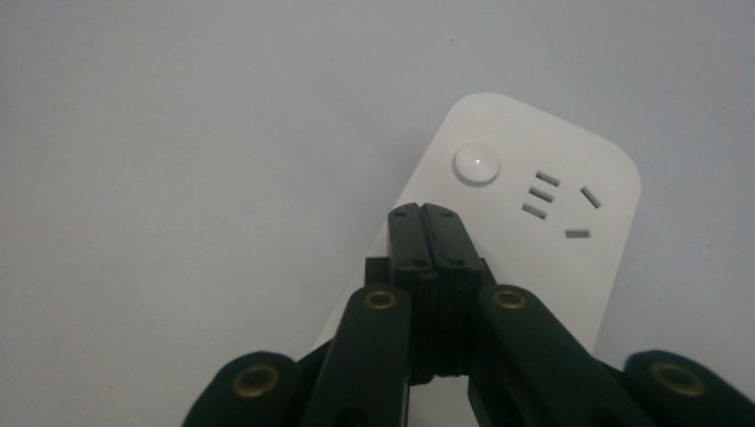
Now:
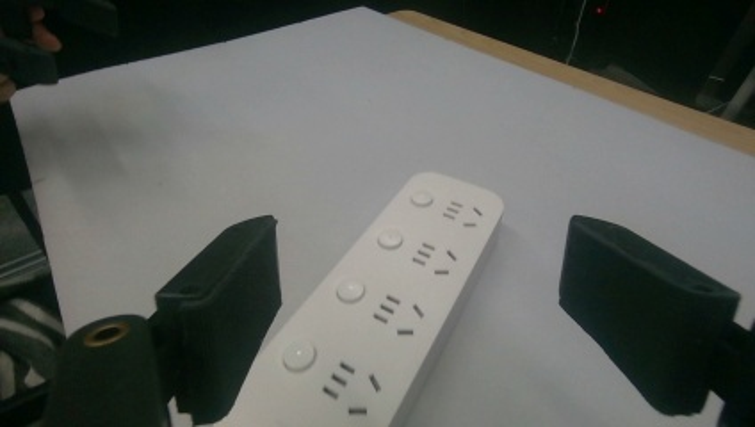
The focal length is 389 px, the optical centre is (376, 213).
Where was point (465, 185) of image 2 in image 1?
[562, 130]
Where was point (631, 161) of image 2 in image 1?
out of view
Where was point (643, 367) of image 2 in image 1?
on the gripper
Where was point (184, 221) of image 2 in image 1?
[19, 186]
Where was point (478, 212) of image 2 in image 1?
[592, 203]
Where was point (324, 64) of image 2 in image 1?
out of view
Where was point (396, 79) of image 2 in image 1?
out of view
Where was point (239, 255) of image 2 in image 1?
on the gripper
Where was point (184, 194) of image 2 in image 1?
[16, 122]
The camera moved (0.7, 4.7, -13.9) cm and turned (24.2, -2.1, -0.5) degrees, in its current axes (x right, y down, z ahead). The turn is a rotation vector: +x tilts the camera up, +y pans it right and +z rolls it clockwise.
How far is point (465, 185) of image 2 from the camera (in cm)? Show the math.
In image 1: (562, 130)
Lens distortion: small
Without the rotation = (562, 130) rotated by (-24.2, 2.1, 0.5) degrees = (580, 299)
Parallax in x = 580 - 465 = 115 px
Pixels from centre = 580 - 376 = 204 px
Depth = (focal length * move right - pixels from centre * move ahead) / parallax = (389 * 0.7 - 204 * (-13.9)) / 115 = (272.3 - (-2835.6)) / 115 = 3107.9 / 115 = 27.0 cm
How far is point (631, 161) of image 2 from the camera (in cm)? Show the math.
In image 1: out of view, so can't triangulate
Estimated depth ~ 34.0 cm
